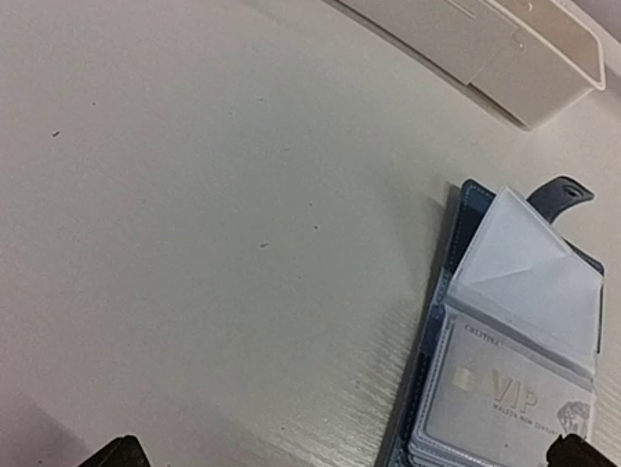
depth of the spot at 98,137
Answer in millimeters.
184
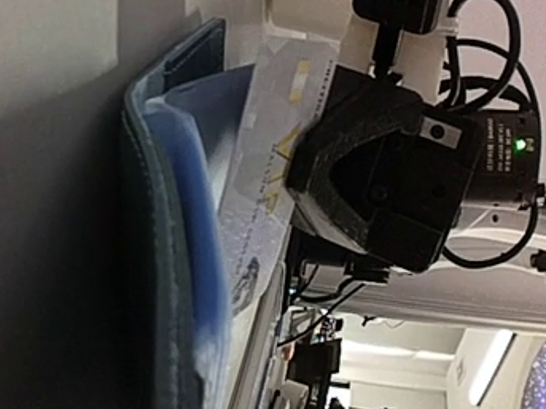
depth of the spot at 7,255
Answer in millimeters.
72
